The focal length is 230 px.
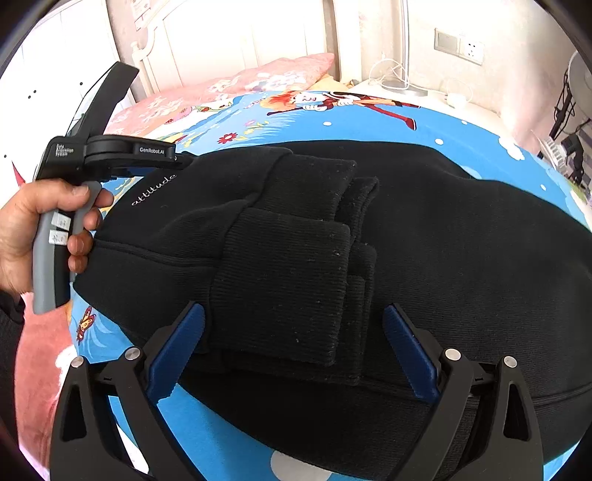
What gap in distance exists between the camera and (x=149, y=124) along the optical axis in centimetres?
60.7

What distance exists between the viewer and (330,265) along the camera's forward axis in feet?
0.359

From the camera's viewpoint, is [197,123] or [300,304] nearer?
[300,304]

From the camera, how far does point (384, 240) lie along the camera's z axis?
0.480ft

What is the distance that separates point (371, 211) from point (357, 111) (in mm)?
263

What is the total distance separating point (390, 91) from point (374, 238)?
2.011 feet

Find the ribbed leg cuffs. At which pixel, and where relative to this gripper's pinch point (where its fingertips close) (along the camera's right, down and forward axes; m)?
(292,281), offset (-0.004, -0.020, -0.021)

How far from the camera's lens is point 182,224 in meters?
0.136

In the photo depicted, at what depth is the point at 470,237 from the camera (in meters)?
0.128

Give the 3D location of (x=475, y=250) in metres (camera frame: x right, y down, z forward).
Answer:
(0.123, 0.003, 0.122)

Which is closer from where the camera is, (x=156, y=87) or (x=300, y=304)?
(x=300, y=304)

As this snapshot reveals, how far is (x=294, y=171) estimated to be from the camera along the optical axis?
5.92 inches

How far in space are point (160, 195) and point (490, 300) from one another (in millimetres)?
272

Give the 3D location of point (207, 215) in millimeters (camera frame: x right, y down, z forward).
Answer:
(-57, -19, 134)

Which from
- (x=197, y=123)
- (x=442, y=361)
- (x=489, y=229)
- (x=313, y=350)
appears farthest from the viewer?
(x=197, y=123)

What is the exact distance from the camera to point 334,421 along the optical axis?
0.090 metres

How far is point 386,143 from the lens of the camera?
0.679 ft

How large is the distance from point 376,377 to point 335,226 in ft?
0.274
